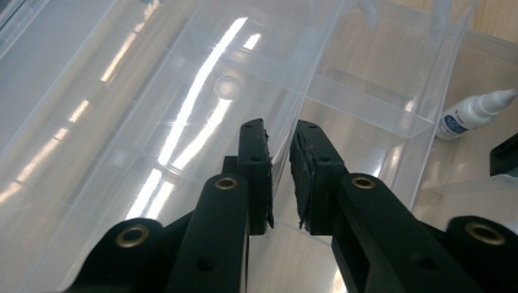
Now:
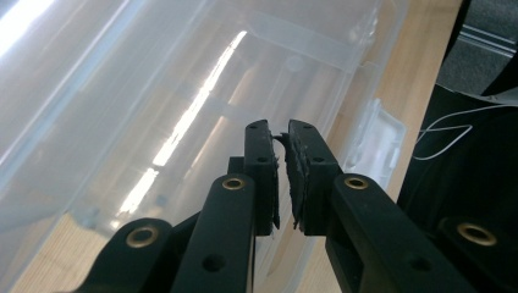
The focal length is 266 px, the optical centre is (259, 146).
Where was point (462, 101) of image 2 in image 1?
out of view
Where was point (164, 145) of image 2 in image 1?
hidden
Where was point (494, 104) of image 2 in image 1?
out of view
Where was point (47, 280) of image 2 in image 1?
out of view
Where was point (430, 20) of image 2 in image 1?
out of view
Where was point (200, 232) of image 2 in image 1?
on the gripper
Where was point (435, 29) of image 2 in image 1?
out of view
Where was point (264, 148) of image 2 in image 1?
on the gripper
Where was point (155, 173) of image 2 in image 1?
hidden
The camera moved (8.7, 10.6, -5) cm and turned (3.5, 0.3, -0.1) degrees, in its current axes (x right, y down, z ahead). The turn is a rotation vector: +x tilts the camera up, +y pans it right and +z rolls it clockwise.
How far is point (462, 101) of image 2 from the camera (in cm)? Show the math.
In image 1: out of view, so can't triangulate
Depth ≈ 39.0 cm
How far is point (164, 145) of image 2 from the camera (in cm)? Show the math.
In image 1: hidden, so can't triangulate
Depth ≈ 31.6 cm
